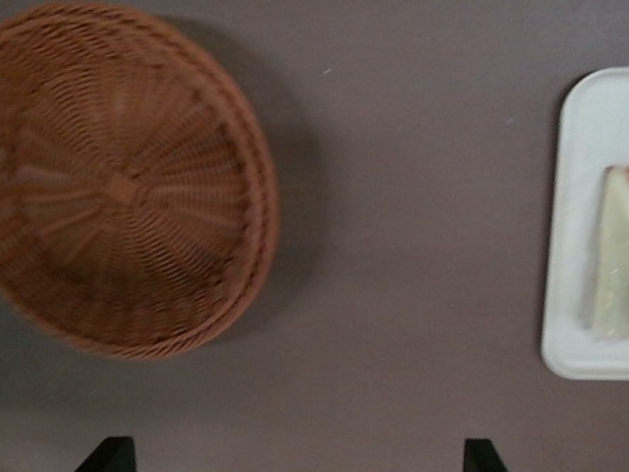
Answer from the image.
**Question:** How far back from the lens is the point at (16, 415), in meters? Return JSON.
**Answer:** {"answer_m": 0.619}

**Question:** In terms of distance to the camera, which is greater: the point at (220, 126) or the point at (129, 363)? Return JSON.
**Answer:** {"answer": "point at (129, 363)"}

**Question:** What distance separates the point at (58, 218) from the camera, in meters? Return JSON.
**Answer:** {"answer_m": 0.522}

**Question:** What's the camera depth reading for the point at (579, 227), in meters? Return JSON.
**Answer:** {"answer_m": 0.450}

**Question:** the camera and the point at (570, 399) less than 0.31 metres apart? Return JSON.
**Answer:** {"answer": false}

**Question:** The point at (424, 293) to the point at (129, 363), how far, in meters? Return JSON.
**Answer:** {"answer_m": 0.308}

